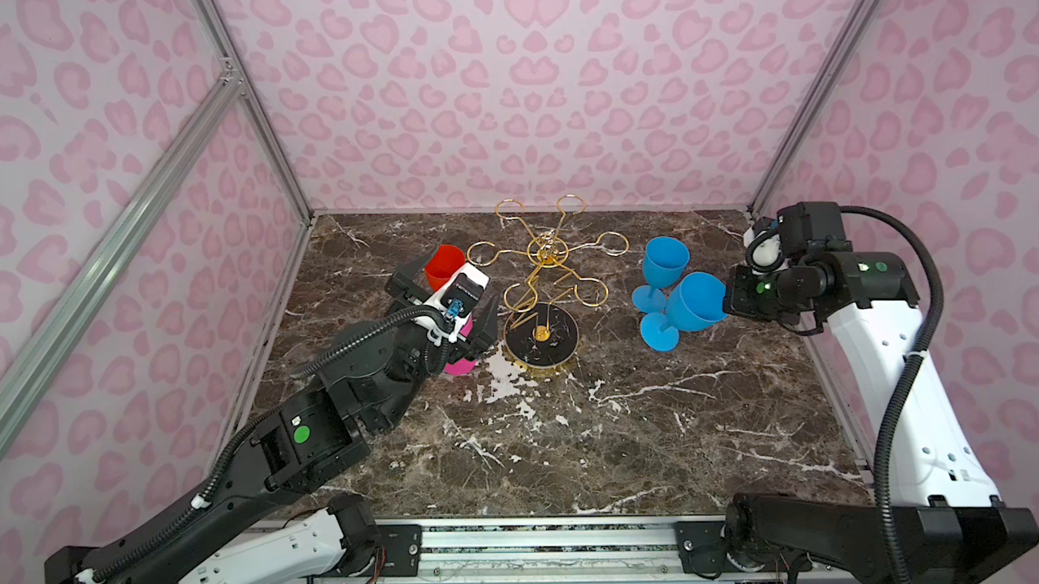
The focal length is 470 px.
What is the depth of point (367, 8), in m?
0.886
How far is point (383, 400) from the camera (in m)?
0.440
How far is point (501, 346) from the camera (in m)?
0.980
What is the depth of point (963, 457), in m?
0.396
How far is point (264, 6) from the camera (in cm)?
87.3
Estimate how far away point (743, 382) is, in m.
0.933
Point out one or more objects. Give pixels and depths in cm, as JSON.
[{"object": "pink plastic wine glass", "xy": [462, 367], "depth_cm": 95.1}, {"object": "aluminium base rail", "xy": [460, 563], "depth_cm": 73.9}, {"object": "gold wire glass rack", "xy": [538, 333], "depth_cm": 96.7}]
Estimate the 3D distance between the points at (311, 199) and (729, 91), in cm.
104.2
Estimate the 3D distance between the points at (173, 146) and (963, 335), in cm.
129.1
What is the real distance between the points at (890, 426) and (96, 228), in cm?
95.1
